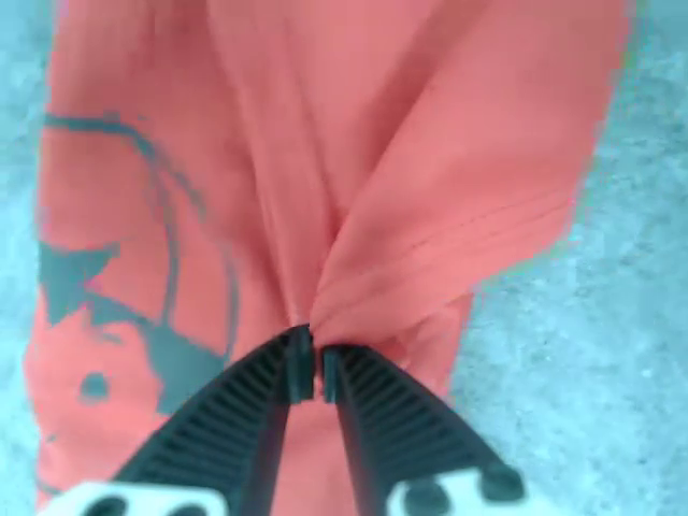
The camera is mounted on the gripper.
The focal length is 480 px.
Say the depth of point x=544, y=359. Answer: 15.1 cm
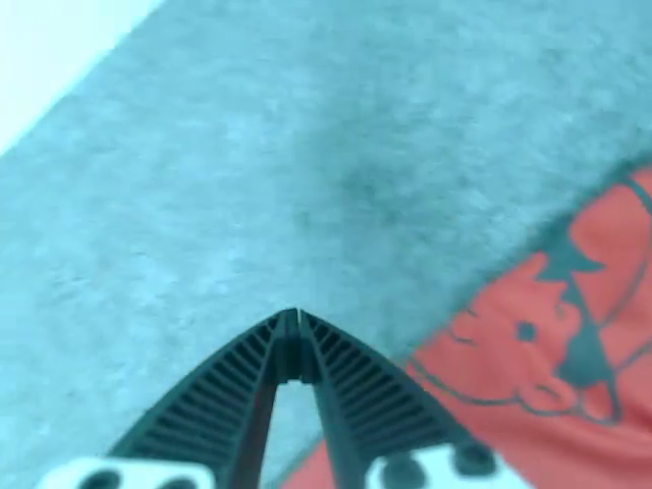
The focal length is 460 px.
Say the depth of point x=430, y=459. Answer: 7.5 cm
